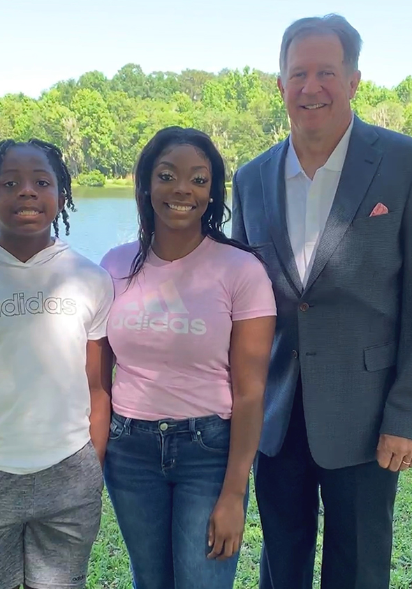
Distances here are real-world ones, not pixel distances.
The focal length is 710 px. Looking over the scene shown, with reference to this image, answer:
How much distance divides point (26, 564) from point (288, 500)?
821 millimetres

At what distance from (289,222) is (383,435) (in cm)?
68

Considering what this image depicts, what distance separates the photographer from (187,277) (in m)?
1.89

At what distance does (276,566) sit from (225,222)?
112 cm

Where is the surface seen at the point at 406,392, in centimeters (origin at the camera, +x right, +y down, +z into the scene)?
(56, 28, 200)

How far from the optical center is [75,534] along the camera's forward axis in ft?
6.30

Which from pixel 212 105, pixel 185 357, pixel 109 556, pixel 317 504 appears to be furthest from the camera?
pixel 212 105

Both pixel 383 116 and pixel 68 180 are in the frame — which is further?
pixel 383 116

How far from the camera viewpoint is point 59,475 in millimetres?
1868

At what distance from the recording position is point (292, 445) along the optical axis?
2.15 metres

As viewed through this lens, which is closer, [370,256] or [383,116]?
[370,256]

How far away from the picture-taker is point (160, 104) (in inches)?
1902

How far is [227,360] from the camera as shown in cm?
189

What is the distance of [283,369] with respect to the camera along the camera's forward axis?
2.14 metres

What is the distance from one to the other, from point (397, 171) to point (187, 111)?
46592 mm

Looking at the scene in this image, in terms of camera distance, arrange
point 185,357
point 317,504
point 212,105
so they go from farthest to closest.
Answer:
point 212,105 → point 317,504 → point 185,357

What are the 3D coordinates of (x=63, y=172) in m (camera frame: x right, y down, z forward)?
(-0.41, -0.35, 2.06)

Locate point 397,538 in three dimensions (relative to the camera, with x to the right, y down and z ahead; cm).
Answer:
(98, 125, 359)

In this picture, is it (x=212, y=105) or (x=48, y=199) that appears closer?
(x=48, y=199)

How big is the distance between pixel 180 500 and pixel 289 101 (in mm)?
1169

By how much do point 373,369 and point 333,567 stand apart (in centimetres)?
65

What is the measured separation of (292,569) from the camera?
2.27 m

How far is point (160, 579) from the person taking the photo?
6.41 ft
